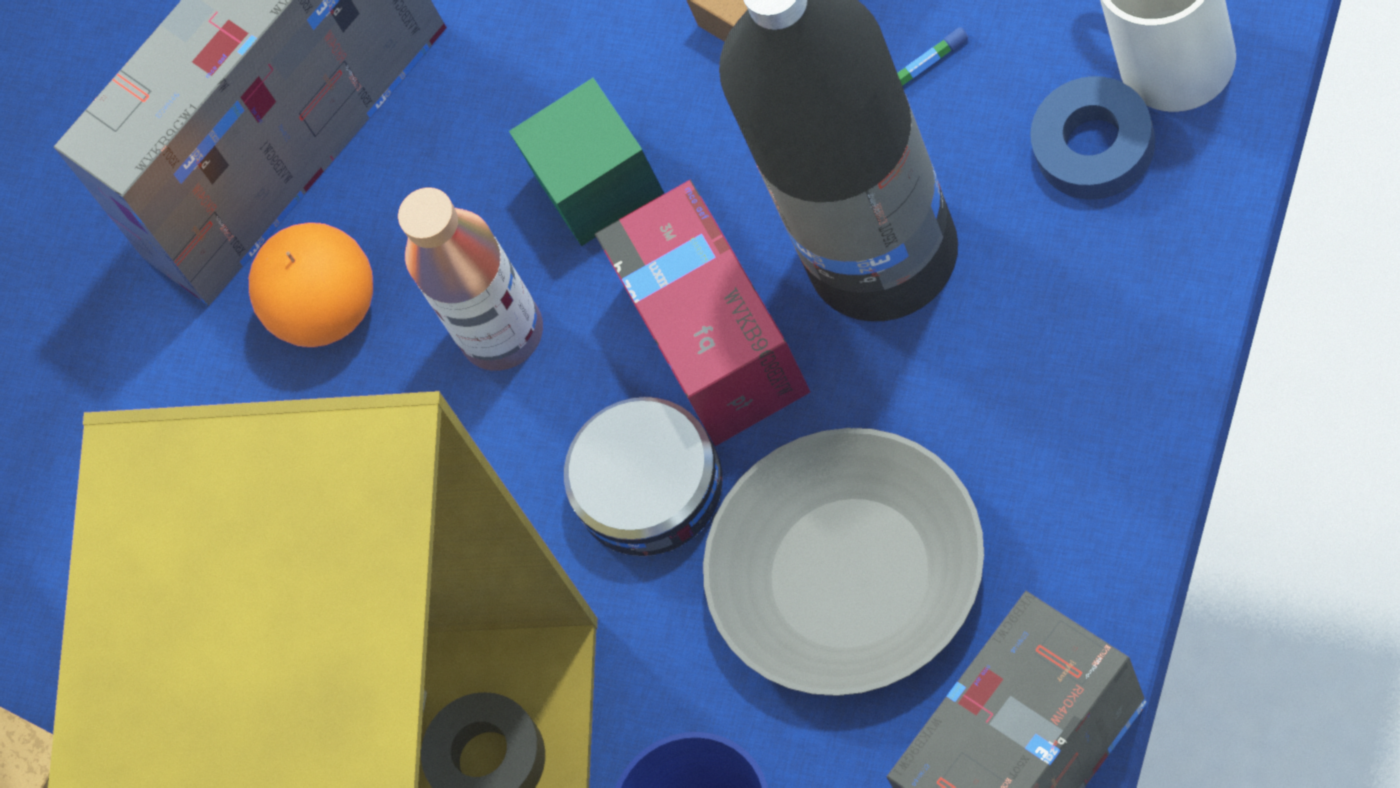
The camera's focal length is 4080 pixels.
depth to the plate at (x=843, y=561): 2.25 metres
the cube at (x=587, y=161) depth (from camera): 2.32 metres
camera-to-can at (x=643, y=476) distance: 2.26 metres
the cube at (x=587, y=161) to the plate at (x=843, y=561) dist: 0.28 metres
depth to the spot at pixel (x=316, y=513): 1.97 metres
